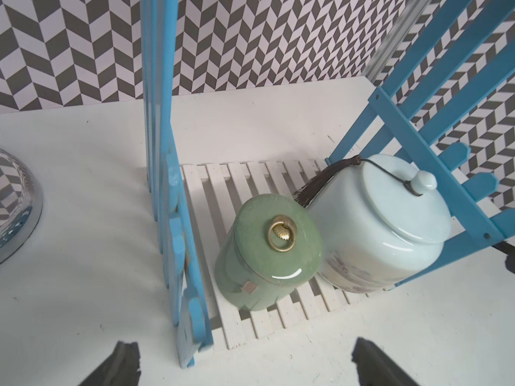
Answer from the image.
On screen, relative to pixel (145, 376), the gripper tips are higher.
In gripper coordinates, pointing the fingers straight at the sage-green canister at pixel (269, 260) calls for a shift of 28 mm right and 40 mm down.
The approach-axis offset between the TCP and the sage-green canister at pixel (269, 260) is 99 mm.
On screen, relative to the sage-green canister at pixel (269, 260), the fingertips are lower.
